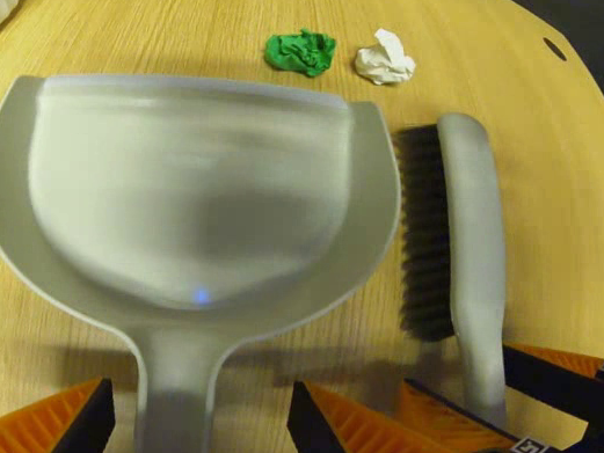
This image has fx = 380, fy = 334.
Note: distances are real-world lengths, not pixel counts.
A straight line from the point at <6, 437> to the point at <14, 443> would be 4 millimeters long.
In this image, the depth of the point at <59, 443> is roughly 68 millimeters.
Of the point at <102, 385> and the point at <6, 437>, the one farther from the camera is the point at <102, 385>.
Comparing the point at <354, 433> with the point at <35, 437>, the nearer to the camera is the point at <35, 437>.
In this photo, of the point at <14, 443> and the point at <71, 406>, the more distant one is the point at <71, 406>.
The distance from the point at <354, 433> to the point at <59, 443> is 86 millimeters.
